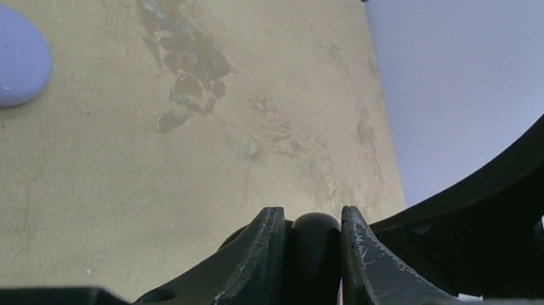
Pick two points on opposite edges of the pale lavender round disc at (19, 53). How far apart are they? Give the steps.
Actual span ≈ 4.4 cm
Endpoints: (19, 14), (19, 103)
Apparent span = 103 - 14 = 89 px
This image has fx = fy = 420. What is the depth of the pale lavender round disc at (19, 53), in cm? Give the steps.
Distance = focal length · actual span / apparent span = 420 · 4.4 / 89 = 20.8 cm
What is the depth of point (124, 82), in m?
0.272
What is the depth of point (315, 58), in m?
0.571
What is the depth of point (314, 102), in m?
0.533
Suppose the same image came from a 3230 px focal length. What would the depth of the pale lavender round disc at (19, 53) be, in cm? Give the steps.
Distance = focal length · actual span / apparent span = 3230 · 4.4 / 89 = 159.7 cm
